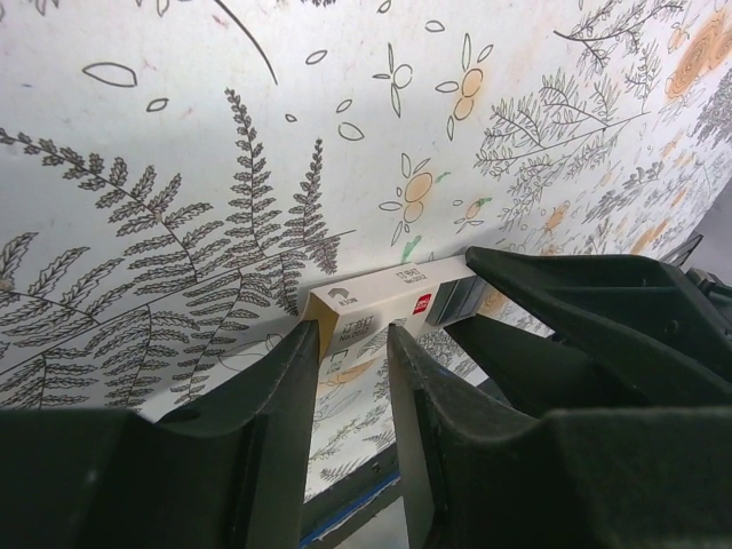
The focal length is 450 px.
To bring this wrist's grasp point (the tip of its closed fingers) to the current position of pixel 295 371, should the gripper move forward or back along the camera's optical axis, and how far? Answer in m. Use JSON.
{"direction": "back", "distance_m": 0.051}

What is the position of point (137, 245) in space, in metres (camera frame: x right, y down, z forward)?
(-0.049, -0.008, 0.101)

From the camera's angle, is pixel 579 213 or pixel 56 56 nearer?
pixel 56 56

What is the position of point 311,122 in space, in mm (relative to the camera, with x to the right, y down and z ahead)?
(-11, -39, 111)

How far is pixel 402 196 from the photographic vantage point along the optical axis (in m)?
0.152

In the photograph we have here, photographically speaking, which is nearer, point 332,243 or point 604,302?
point 332,243

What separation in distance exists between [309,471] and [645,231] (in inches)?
14.69

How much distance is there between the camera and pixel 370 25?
0.106m

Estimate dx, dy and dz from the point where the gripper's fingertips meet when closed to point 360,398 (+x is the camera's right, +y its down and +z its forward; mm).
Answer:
(3, 42, 74)

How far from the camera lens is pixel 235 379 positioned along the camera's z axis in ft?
0.308

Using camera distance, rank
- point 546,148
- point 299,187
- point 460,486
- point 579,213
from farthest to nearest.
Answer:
1. point 579,213
2. point 546,148
3. point 299,187
4. point 460,486

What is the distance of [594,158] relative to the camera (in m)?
0.238

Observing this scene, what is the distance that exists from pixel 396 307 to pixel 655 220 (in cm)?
37.2

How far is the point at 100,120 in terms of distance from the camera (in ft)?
0.268

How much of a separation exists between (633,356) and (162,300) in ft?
0.478

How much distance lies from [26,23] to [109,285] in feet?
0.174

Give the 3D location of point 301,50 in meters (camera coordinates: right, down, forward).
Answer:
(-0.012, -0.050, 0.099)

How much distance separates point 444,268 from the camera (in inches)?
7.16

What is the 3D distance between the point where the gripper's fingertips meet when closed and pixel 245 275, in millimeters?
42

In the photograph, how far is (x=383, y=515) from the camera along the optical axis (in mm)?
393

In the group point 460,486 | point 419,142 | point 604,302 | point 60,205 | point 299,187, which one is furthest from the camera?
point 604,302

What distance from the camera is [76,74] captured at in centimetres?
7.5

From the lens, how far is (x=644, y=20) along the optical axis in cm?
18.7

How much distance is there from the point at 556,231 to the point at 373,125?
0.591ft

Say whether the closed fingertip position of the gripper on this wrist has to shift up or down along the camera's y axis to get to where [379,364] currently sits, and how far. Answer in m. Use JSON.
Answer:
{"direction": "down", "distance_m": 0.023}

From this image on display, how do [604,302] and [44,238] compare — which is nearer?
[44,238]

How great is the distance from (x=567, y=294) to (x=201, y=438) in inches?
6.53
